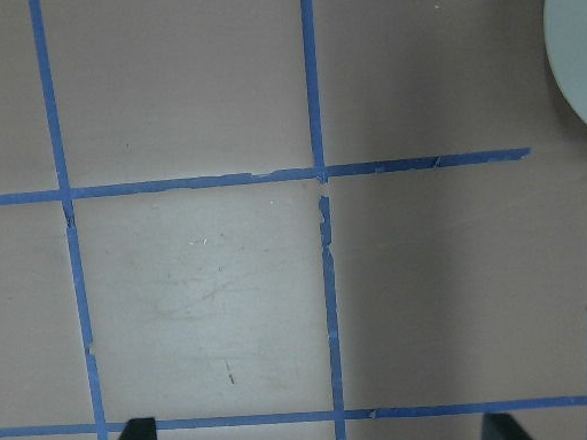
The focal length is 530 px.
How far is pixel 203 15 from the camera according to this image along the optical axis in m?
0.465

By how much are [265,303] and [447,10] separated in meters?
0.304

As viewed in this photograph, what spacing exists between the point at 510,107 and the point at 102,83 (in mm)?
361

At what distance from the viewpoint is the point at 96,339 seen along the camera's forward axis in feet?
1.683

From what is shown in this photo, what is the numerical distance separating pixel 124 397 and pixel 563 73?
1.603 ft

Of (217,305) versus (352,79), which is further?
(217,305)

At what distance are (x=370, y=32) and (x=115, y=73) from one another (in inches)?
9.00

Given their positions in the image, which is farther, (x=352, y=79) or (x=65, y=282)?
(x=65, y=282)

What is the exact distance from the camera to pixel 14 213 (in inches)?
19.53

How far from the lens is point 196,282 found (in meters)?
0.501

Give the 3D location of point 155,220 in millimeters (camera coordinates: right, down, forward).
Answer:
(-130, 1, 493)

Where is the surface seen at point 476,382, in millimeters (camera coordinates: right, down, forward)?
(175, 155, 509)

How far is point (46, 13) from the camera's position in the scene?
468 millimetres

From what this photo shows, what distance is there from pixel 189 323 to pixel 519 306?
0.311 meters

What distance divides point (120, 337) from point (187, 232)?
12.7 centimetres

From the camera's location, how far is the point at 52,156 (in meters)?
0.487

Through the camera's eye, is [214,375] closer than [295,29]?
No

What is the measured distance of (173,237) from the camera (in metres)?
0.495

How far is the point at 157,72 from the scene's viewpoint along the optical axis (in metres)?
0.473

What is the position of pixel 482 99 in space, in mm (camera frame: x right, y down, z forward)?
(164, -105, 469)

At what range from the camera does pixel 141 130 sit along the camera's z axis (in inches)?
18.95
